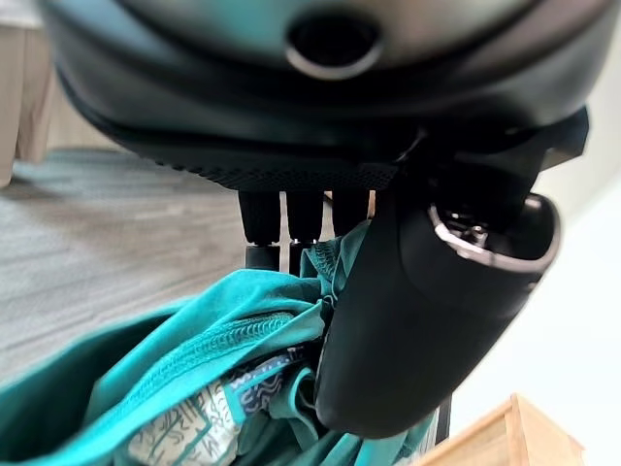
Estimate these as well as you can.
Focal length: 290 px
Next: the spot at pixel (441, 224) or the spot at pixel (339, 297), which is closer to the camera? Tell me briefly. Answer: The spot at pixel (441, 224) is in front.
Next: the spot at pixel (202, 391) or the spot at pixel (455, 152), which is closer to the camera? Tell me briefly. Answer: The spot at pixel (455, 152) is in front.
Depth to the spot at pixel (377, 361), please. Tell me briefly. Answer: It's roughly 3.1 in from the lens.
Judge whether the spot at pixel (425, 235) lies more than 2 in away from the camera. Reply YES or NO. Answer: YES
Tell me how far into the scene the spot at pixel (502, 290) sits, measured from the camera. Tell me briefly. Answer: Somewhere near 2.4 in.
